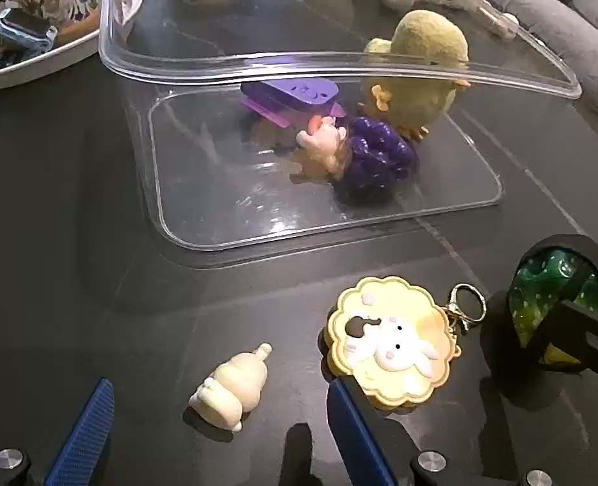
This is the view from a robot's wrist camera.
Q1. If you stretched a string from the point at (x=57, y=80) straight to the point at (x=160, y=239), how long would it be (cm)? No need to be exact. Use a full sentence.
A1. The distance separating the point at (x=57, y=80) and the point at (x=160, y=239) is roughly 19 cm.

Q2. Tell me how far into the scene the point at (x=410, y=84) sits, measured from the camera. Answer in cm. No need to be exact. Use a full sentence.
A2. Relative to the camera, the point at (x=410, y=84) sits at a depth of 20 cm.

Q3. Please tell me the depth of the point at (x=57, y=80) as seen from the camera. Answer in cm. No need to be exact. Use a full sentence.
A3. The distance from the camera to the point at (x=57, y=80) is 25 cm.

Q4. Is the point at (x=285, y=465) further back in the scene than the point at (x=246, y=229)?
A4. No.

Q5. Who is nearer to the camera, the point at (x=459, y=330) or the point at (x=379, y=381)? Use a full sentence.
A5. Out of the point at (x=459, y=330) and the point at (x=379, y=381), closest to the camera is the point at (x=379, y=381).

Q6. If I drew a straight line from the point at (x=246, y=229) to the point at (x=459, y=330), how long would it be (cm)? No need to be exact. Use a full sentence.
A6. Measured point to point, the point at (x=246, y=229) and the point at (x=459, y=330) are 11 cm apart.

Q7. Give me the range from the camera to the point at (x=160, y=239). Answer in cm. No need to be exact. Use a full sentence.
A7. From the lens, the point at (x=160, y=239) is about 18 cm away.

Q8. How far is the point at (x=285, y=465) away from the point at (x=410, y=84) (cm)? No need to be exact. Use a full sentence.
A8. Taking depth into account, the point at (x=285, y=465) and the point at (x=410, y=84) are 19 cm apart.

